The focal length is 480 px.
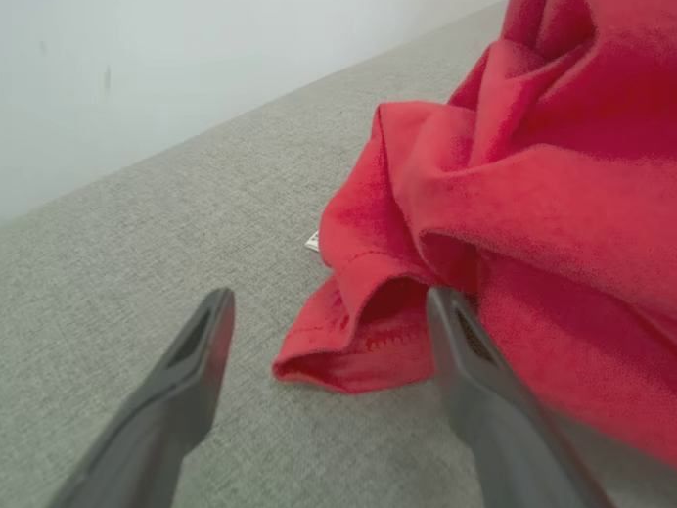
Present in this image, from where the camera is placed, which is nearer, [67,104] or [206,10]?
[67,104]

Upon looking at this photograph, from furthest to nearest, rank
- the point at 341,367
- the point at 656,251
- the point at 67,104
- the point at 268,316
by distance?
1. the point at 67,104
2. the point at 268,316
3. the point at 341,367
4. the point at 656,251

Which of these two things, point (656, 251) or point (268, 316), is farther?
point (268, 316)

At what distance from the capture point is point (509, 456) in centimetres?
6.9

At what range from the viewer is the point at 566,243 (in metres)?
0.10

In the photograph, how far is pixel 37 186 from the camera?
0.38m

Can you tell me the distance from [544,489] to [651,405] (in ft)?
0.17

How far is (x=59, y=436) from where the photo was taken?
12.7 cm

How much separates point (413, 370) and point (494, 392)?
0.06m

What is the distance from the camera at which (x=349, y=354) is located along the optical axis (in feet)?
0.44

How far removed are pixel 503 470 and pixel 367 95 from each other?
0.27 m

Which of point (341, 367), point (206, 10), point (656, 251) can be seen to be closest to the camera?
point (656, 251)

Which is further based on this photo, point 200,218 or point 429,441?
point 200,218

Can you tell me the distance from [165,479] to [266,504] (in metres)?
0.05

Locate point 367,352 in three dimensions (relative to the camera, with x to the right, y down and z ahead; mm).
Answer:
(8, 28, 133)

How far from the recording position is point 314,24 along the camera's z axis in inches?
19.47

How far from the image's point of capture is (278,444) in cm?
12.4

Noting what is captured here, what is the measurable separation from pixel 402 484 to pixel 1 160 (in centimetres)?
38.6

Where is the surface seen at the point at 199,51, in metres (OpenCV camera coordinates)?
(-0.123, -0.179, 0.426)

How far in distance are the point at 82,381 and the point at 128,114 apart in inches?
12.80

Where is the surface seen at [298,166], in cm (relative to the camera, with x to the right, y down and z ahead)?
(-2.0, -4.3, 23.8)

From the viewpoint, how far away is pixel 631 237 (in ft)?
0.31

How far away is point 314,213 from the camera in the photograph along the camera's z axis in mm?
202
